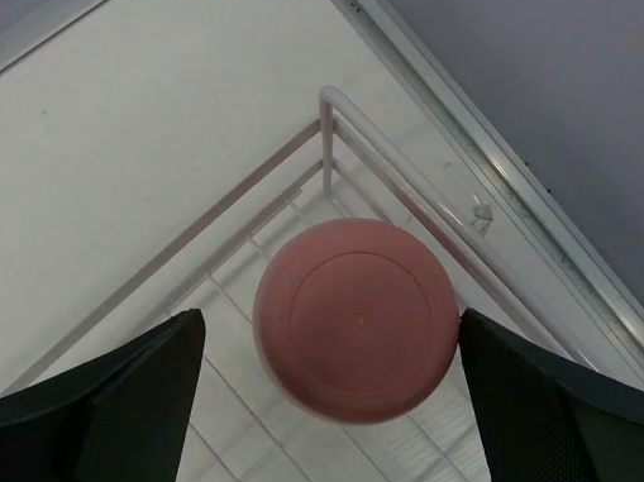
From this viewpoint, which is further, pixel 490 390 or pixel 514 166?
pixel 514 166

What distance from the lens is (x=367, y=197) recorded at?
290mm

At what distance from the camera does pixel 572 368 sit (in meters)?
0.10

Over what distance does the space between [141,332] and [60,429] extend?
219 millimetres

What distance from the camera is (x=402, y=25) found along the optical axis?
346 mm

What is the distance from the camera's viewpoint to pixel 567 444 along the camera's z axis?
7.9cm

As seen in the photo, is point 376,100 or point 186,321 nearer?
point 186,321

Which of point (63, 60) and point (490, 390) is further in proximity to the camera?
point (63, 60)

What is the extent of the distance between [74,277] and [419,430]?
21.5 cm

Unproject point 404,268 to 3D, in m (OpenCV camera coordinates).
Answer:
(0.022, 0.008, 0.134)

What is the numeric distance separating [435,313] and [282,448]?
0.576 ft

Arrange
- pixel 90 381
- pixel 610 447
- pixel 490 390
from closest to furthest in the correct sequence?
1. pixel 610 447
2. pixel 90 381
3. pixel 490 390

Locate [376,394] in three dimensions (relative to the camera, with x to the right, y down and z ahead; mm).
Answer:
(14, 40, 129)

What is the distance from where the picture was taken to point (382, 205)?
29.1cm

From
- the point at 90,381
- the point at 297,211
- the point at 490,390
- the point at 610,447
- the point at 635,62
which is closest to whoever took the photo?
the point at 610,447

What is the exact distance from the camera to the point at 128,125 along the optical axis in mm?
302

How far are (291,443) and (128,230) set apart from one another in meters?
0.15

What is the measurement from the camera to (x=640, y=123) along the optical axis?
0.23 metres

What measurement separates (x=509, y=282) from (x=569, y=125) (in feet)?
0.31

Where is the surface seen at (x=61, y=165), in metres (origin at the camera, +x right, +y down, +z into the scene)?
(-0.155, -0.045, 0.299)

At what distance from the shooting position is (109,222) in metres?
0.29

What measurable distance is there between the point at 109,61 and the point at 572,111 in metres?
0.27

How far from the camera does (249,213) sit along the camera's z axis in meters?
0.29
